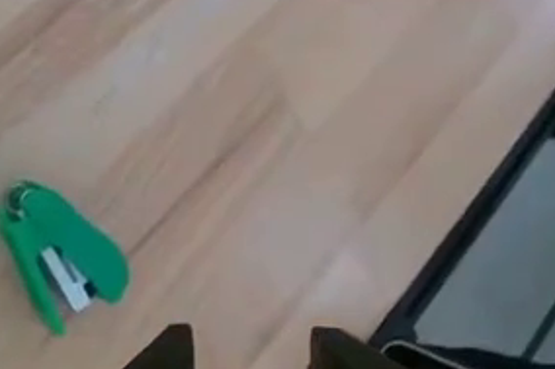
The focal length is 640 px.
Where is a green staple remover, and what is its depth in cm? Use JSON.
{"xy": [69, 258], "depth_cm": 16.2}
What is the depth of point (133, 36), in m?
0.179
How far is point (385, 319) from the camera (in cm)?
26.6
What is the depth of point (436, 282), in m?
0.284
